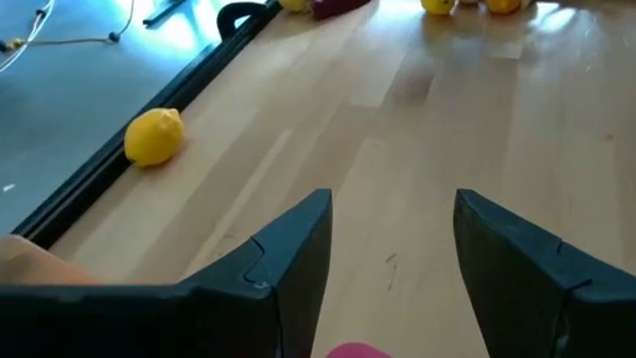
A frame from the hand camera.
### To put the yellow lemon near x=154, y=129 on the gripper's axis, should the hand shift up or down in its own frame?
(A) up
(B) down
B

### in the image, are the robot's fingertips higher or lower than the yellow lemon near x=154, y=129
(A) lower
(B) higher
A

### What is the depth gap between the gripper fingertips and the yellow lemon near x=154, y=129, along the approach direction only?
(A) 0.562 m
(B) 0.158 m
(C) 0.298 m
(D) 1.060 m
C

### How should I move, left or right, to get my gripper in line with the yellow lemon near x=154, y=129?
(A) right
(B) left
B

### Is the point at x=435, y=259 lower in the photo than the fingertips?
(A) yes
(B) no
A

